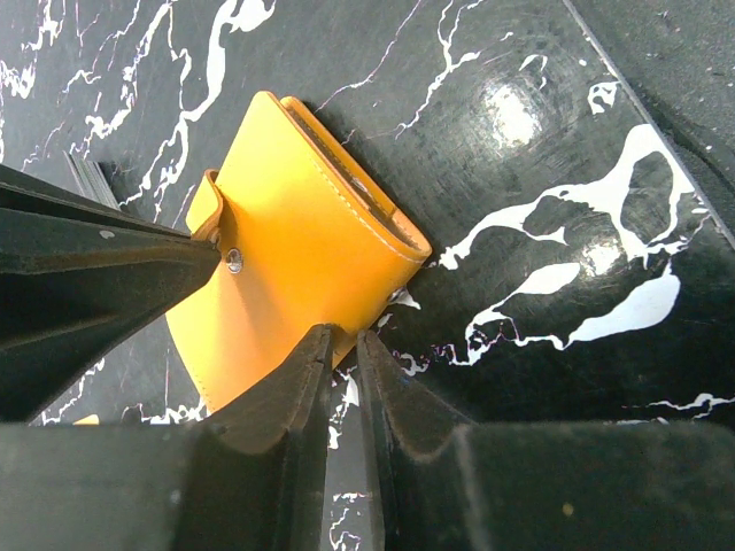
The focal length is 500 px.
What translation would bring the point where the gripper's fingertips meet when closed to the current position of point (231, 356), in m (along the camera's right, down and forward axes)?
(-0.041, 0.010, 0.025)

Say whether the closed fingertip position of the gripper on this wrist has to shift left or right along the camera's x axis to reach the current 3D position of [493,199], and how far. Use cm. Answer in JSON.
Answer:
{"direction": "right", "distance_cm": 4.0}

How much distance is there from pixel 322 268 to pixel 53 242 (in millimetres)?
68

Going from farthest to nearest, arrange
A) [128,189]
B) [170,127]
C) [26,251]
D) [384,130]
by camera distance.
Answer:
[128,189], [170,127], [384,130], [26,251]

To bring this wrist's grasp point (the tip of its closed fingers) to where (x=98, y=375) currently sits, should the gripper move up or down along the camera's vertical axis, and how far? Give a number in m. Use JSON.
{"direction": "down", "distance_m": 0.040}

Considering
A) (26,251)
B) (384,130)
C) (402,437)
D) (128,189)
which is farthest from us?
(128,189)

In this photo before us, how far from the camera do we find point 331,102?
158 millimetres

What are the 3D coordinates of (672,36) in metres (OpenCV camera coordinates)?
(0.070, -0.055, 0.116)

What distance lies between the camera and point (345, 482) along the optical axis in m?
0.169

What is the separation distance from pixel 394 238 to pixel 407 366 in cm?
4.2

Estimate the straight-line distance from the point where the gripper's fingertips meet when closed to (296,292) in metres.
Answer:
0.020

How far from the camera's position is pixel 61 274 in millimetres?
115

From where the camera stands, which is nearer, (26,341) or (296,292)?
(26,341)

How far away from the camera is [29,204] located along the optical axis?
0.392 ft

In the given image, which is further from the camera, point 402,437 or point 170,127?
point 170,127

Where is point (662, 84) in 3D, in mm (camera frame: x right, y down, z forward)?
(69, -45, 118)

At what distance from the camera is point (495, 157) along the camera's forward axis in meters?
0.127

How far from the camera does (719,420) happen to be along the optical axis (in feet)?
0.338

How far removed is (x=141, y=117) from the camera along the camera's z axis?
23.0 centimetres

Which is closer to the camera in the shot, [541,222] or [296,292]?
[541,222]

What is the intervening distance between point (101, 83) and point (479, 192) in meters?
0.220

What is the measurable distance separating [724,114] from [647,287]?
42mm

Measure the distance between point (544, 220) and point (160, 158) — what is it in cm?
17.5

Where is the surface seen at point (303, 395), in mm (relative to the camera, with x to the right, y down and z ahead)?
(-12, 22, 91)

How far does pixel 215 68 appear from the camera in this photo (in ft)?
0.632

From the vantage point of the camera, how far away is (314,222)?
0.472ft

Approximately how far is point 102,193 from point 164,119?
6.2 cm
